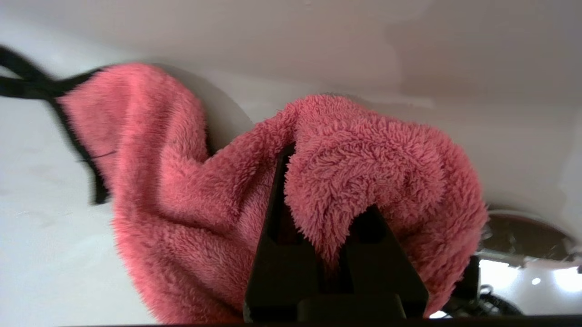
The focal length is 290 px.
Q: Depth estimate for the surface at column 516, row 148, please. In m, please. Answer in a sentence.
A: The range from the camera to the surface at column 516, row 148 is 0.125 metres.
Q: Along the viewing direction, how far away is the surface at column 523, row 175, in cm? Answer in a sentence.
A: The surface at column 523, row 175 sits 12.6 centimetres from the camera.
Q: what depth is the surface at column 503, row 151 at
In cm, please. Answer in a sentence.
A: The distance between the lens and the surface at column 503, row 151 is 12.6 centimetres.
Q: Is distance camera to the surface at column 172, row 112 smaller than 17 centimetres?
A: Yes.
